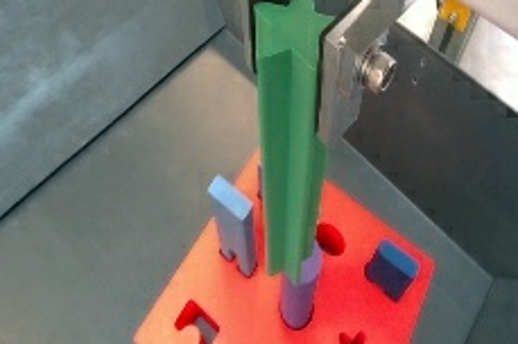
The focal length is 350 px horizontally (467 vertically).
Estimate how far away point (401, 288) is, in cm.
34.9
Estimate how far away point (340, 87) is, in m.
0.114
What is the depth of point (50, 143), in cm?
47.7
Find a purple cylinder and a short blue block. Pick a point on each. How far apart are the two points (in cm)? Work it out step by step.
Purple cylinder: at (297, 306), depth ≈ 31.3 cm
Short blue block: at (390, 268), depth ≈ 34.2 cm
Difference in the image plane ≈ 9.3 cm
Depth difference = 34.2 - 31.3 = 2.9 cm
Distance = sqrt(difference in the image plane^2 + depth difference^2) = sqrt(9.3^2 + 2.9^2) = 9.7 cm
